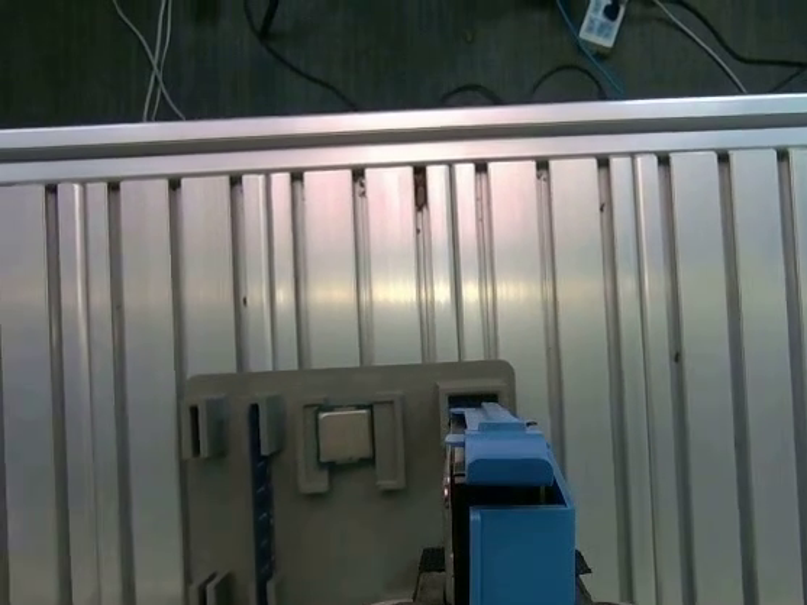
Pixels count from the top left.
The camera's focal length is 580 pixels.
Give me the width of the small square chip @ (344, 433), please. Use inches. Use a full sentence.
From the image, the width of the small square chip @ (344, 433) is estimated at 1.3 in.
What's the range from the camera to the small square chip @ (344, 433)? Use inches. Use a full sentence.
The range from the camera to the small square chip @ (344, 433) is 13.8 in.
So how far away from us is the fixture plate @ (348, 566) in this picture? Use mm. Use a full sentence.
The fixture plate @ (348, 566) has a depth from the camera of 358 mm.
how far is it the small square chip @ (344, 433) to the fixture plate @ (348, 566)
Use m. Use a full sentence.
From the small square chip @ (344, 433) to the fixture plate @ (348, 566) it is 0.085 m.
